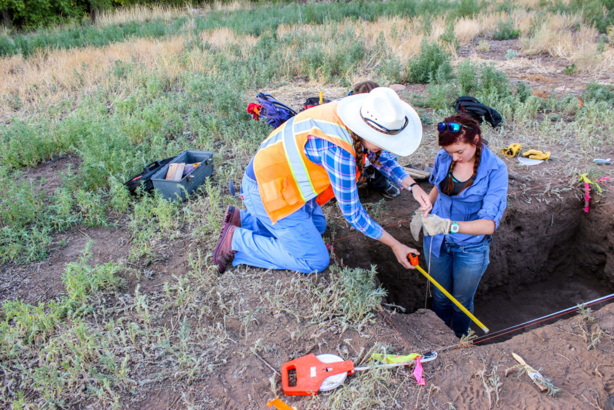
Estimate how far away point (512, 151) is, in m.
4.312
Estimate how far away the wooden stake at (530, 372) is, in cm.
230.7
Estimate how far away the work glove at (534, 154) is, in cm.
424.2
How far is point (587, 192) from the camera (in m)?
3.803
